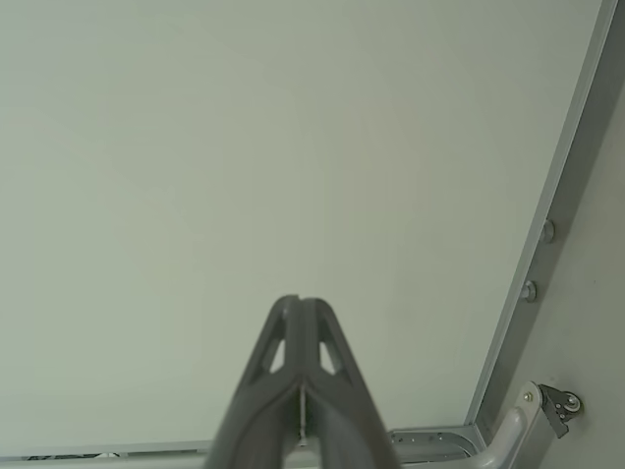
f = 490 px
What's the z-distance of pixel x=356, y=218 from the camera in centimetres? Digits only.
68.1
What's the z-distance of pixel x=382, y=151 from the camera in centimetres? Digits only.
64.1
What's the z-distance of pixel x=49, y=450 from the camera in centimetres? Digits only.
79.3
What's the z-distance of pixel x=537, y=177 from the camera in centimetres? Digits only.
68.5
